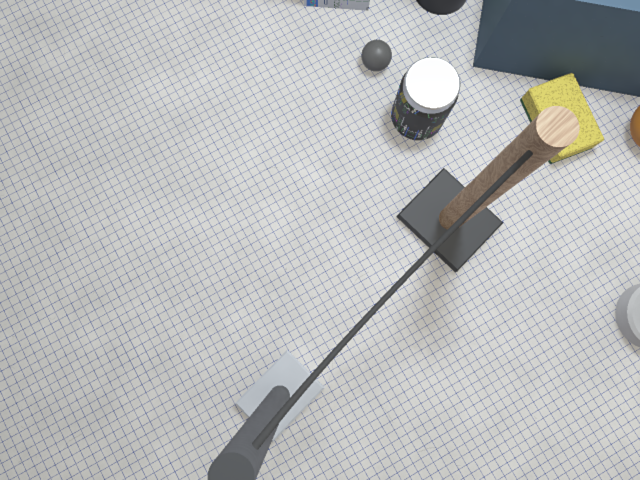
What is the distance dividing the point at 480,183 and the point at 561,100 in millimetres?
267

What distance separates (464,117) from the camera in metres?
0.738

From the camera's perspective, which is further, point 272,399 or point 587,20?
point 587,20

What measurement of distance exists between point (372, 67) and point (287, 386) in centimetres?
41.0

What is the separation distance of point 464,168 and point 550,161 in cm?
10.9

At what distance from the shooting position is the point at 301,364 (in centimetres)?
67.3

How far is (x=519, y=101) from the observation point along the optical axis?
0.742 meters

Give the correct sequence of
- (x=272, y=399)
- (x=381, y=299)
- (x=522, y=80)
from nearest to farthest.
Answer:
(x=381, y=299), (x=272, y=399), (x=522, y=80)

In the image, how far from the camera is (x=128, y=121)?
0.735m

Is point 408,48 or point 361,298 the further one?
point 408,48

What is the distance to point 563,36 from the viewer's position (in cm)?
64.6

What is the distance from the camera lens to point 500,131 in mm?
736

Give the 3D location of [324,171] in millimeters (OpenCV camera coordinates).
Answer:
(6, -88, 726)

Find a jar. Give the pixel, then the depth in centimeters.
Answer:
[425,98], 63.4 centimeters

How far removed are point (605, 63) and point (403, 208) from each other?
297 mm

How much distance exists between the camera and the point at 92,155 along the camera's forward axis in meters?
0.727

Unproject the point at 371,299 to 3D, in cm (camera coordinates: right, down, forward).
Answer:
(6.4, 7.3, 69.9)

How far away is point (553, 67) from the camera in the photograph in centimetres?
71.4
